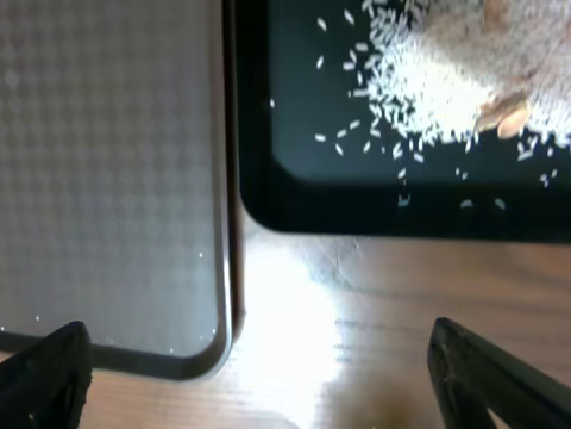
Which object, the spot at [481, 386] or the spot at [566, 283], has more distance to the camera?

The spot at [566, 283]

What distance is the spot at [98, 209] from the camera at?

27.2 cm

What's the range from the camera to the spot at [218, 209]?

25.6 cm

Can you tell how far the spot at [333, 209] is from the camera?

24.2 cm

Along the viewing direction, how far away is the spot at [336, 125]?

23.2 cm

